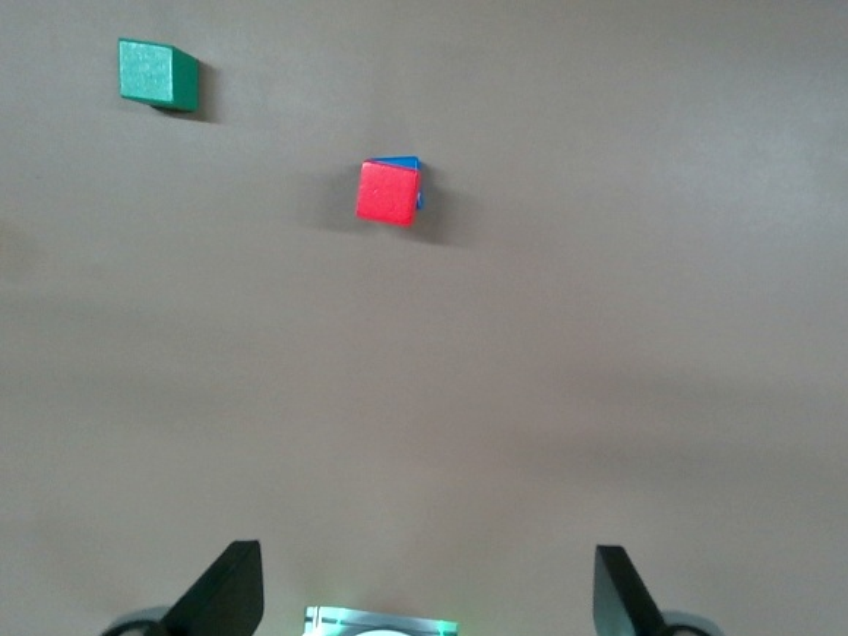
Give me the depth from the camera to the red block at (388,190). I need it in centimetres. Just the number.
49.9
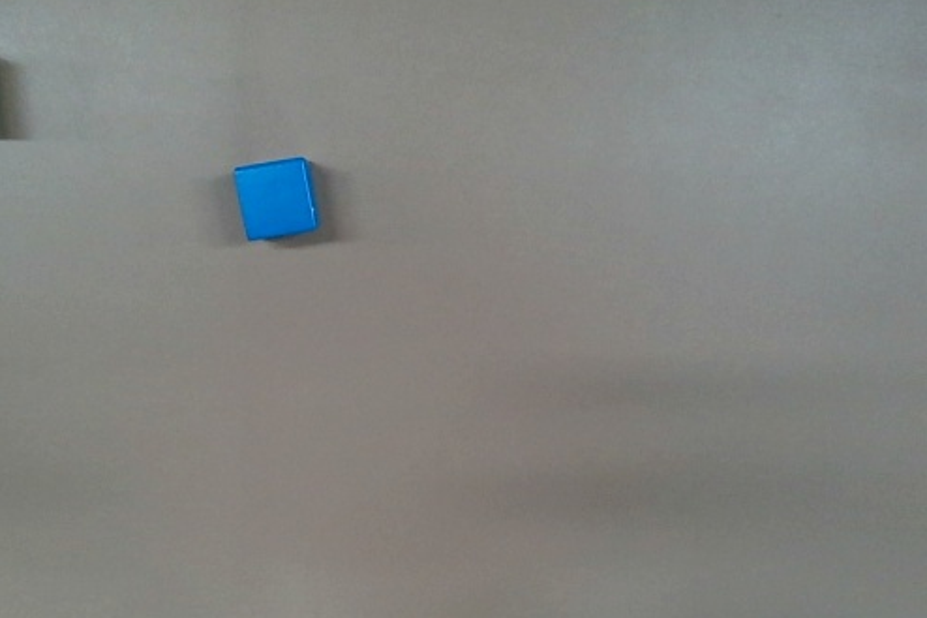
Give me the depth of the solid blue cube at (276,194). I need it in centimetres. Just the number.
49.6
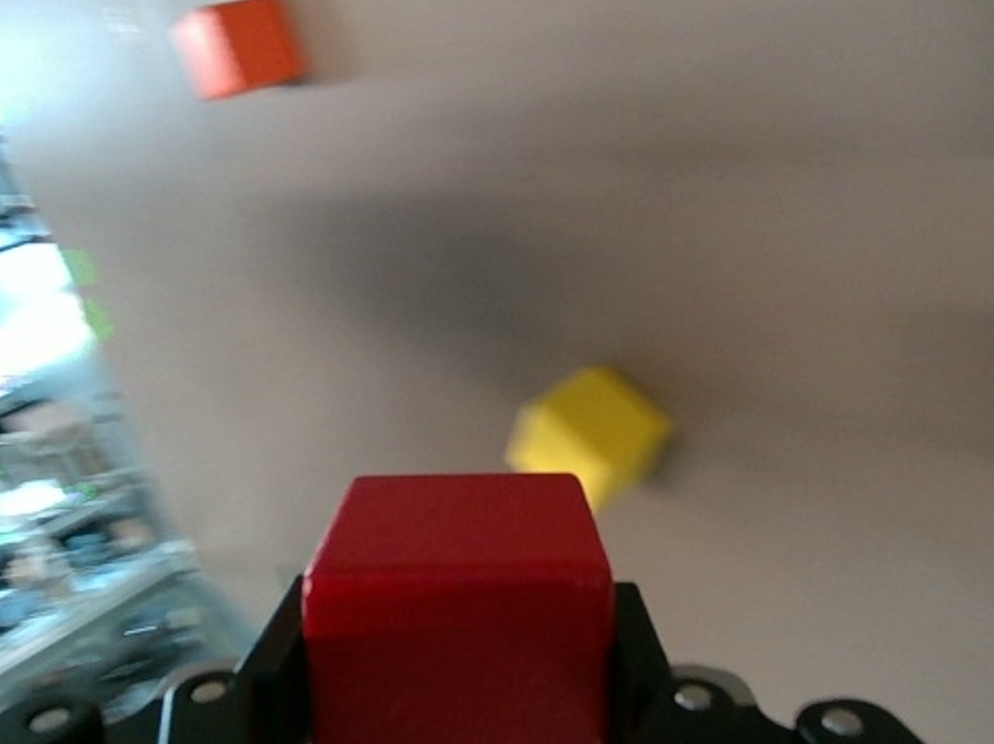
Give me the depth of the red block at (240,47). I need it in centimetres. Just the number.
48.1
